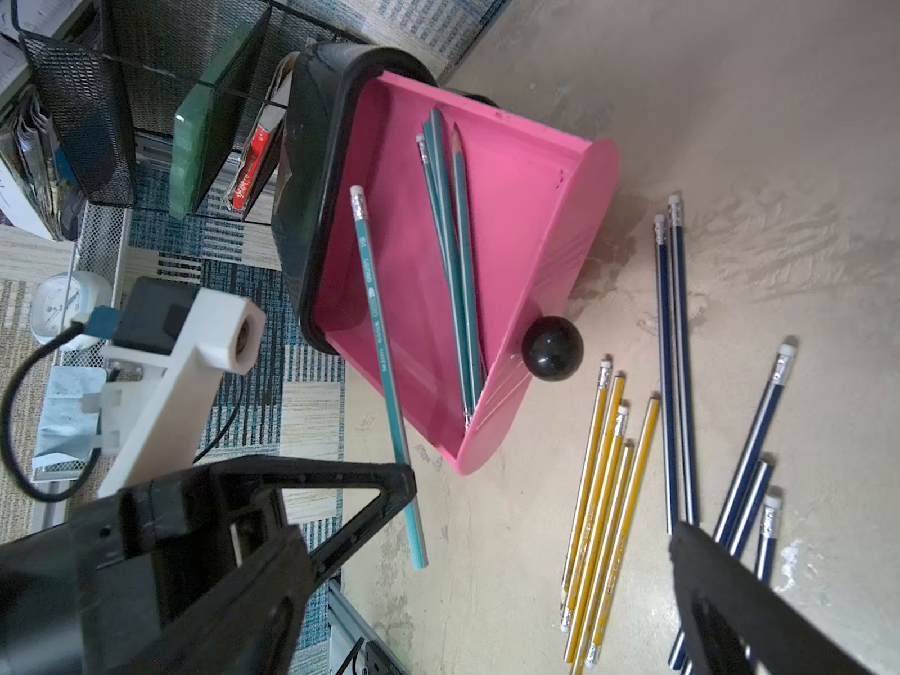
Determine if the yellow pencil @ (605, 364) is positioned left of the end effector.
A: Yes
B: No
B
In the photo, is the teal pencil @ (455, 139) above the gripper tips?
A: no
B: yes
B
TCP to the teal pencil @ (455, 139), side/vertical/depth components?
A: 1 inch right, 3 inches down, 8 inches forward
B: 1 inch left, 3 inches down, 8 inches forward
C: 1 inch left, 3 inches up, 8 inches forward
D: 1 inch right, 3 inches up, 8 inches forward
C
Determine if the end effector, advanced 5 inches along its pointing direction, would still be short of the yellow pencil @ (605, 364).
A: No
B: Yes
B
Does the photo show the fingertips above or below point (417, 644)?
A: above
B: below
A
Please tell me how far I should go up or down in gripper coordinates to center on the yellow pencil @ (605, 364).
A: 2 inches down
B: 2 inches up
A
